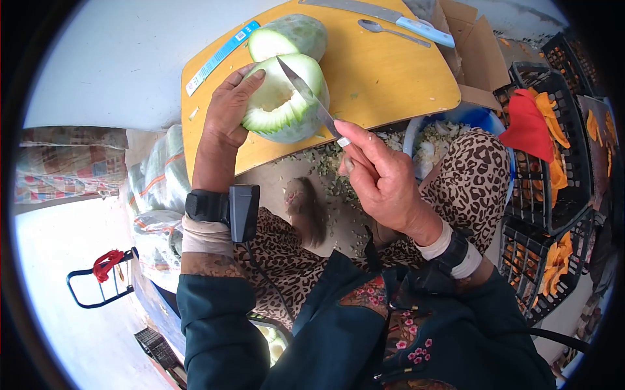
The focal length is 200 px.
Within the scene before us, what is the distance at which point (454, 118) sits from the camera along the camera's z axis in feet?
1.557

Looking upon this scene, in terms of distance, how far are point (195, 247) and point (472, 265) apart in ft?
1.180

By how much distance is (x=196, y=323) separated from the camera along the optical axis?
0.526 ft

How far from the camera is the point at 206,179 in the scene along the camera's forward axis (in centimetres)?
20.9

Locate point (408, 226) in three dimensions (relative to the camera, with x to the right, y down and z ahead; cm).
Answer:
(9.7, 2.7, 20.2)

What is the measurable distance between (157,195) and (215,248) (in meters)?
0.591

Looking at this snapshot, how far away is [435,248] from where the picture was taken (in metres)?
0.211

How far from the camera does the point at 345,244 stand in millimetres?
641

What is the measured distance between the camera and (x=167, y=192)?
528 millimetres

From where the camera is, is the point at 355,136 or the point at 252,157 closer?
the point at 355,136

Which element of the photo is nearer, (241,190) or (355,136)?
(355,136)

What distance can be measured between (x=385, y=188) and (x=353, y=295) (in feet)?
0.436

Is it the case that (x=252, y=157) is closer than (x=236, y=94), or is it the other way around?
(x=236, y=94)

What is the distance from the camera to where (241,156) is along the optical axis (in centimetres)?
35.7

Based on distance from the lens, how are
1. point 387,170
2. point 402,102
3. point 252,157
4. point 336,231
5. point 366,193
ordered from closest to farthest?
point 387,170 < point 366,193 < point 402,102 < point 252,157 < point 336,231

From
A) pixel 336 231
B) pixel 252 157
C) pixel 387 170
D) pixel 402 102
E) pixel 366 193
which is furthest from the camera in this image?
pixel 336 231

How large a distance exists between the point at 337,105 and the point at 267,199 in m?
0.472

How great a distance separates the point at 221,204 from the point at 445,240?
10.79 inches

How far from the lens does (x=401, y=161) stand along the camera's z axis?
17.4cm

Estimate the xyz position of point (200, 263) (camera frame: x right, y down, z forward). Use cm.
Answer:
(-14.0, 7.3, 19.6)

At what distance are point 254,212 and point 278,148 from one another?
0.507 ft

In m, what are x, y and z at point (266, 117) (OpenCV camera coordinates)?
(-0.064, -0.099, 0.216)

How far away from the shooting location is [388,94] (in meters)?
0.286
